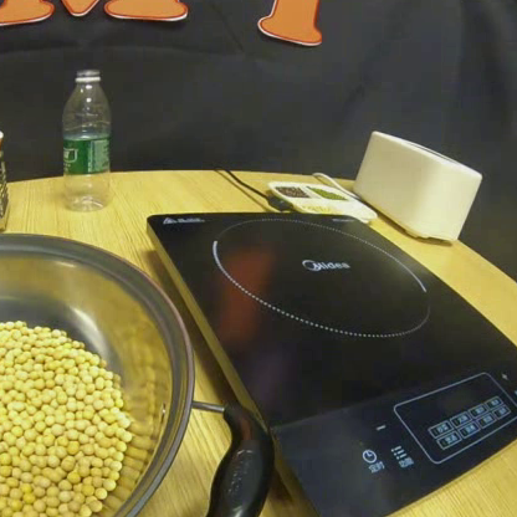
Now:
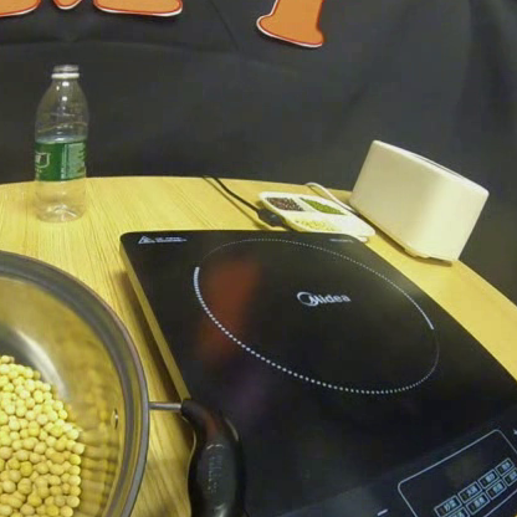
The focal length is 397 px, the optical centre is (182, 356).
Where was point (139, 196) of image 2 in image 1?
[157, 188]
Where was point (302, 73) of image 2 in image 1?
[304, 71]
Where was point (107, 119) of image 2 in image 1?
[126, 118]
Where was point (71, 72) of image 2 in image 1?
[93, 76]
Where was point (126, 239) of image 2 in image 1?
[151, 220]
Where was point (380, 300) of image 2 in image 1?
[378, 266]
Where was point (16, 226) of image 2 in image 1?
[48, 216]
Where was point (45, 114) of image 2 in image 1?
[70, 114]
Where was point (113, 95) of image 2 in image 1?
[129, 95]
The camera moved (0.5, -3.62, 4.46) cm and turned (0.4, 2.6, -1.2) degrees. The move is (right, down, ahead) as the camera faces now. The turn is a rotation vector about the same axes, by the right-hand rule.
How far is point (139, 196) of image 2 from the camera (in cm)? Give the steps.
In image 1: (157, 188)
Lens distortion: too large to triangulate
Depth ~ 55.1 cm
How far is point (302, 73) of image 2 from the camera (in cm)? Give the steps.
In image 1: (304, 71)
Lens distortion: too large to triangulate
Depth ~ 57.0 cm
